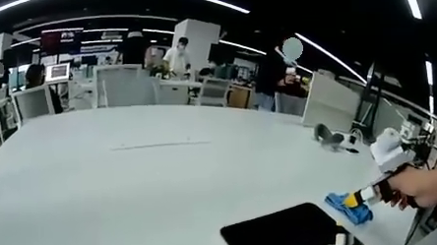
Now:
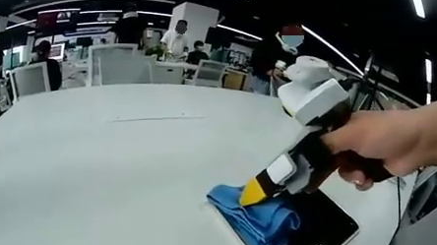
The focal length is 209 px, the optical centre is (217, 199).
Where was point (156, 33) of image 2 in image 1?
[159, 51]
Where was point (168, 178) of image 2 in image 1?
[176, 209]
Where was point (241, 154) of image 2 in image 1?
[248, 180]
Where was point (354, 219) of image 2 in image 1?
[361, 241]
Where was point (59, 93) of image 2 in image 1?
[63, 117]
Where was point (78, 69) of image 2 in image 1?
[84, 89]
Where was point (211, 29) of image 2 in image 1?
[213, 45]
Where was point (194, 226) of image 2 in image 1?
out of view
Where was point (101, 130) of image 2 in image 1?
[109, 157]
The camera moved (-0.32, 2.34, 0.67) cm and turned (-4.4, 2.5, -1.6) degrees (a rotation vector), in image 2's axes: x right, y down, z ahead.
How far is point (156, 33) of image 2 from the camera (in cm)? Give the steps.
Match in image 1: (159, 51)
Lens distortion: too large to triangulate
Depth ≈ 376.2 cm
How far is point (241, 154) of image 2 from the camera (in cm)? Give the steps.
Match in image 1: (248, 180)
Lens distortion: small
Corrected for the turn = (248, 180) rotated by (4.4, -2.5, 1.6) degrees = (240, 165)
Parallax in y = 165 − 154 = 11 px
Pixels from centre = 165 − 199 = -34 px
Depth = (focal length × move down − pixels from centre × move ahead) ÷ parallax = (209 × 2.34 − (-34) × 0.67) ÷ 11 = (489.06 − (-22.78)) ÷ 11 = 511.84 ÷ 11 = 46.5 cm
